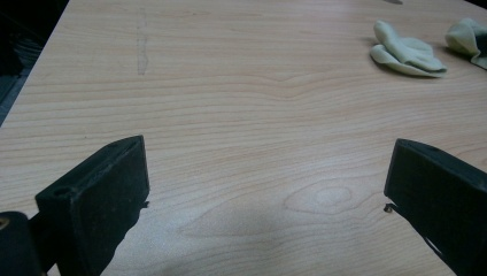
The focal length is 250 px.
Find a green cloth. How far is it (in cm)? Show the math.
Position in the image: (404, 54)
Opposite edges: (379, 41), (444, 73)
Apparent size = √((444 - 379)² + (73 - 41)²) = 72 px
Physical size ≈ 7.9 cm
Distance from the camera = focal length · physical size / apparent size = 250 · 7.9 / 72 = 27.4 cm
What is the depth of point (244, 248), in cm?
11.9
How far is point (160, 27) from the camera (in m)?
0.278
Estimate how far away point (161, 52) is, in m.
0.239
